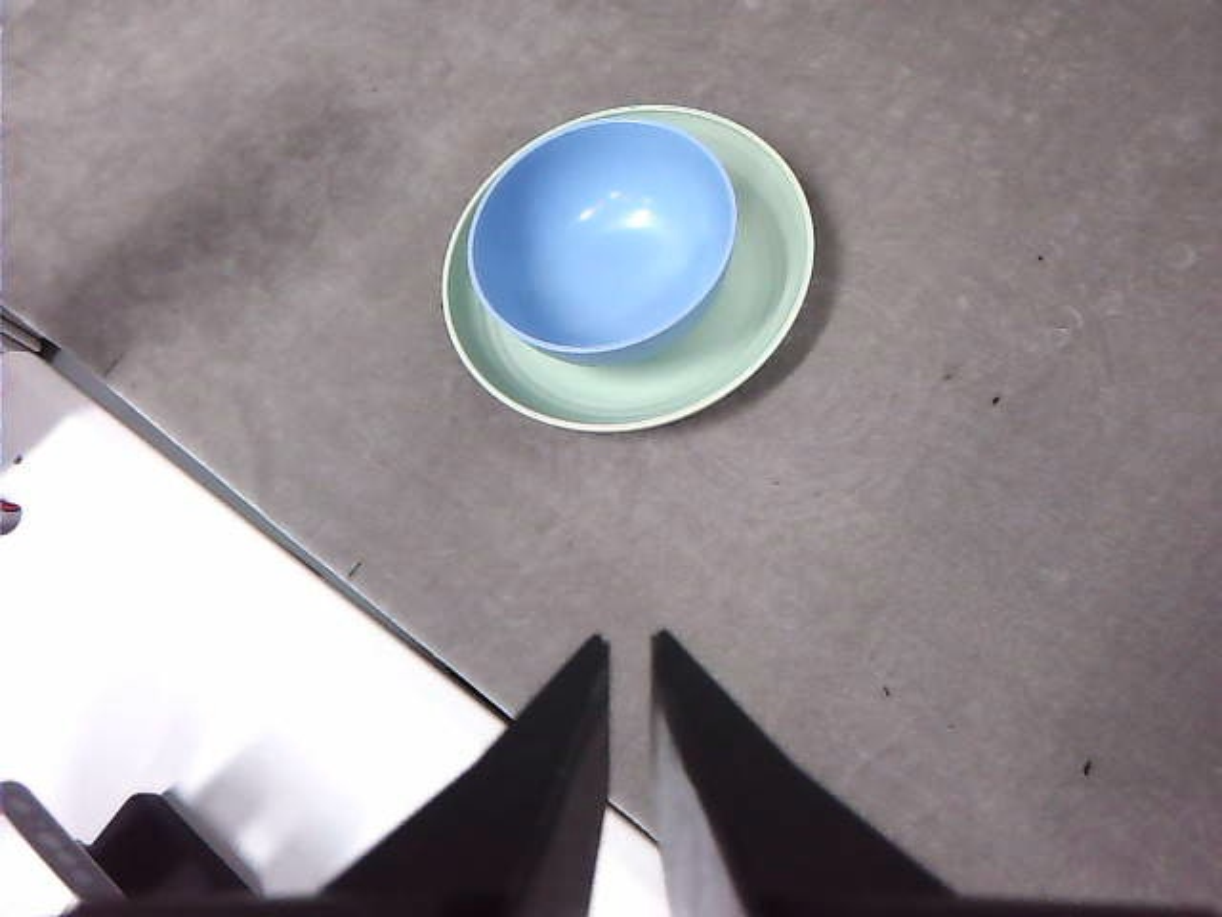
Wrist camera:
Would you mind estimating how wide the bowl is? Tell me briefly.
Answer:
The bowl: about 0.13 m.
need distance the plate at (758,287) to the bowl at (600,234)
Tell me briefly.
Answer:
Just about 0.09 m.
